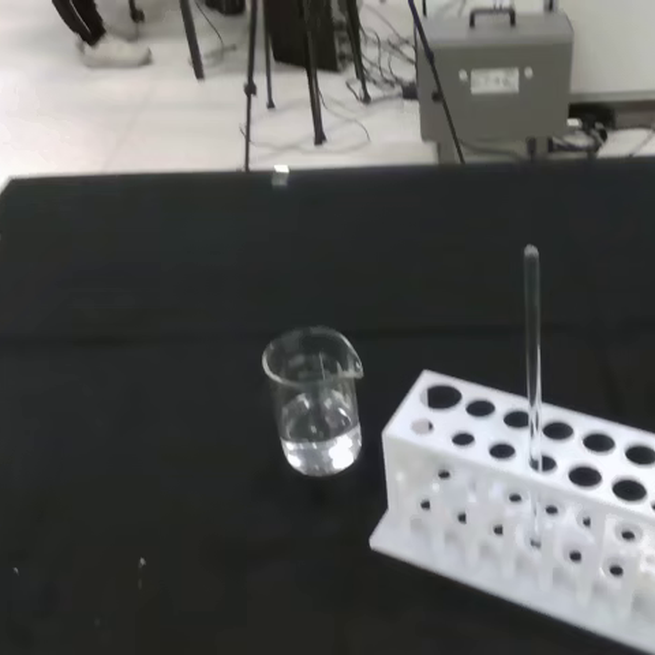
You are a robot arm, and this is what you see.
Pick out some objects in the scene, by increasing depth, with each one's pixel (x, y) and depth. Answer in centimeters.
- glass stirring rod: [531, 255]; 45.4 cm
- glass beaker: [311, 373]; 67.6 cm
- gray metal box: [504, 74]; 235.7 cm

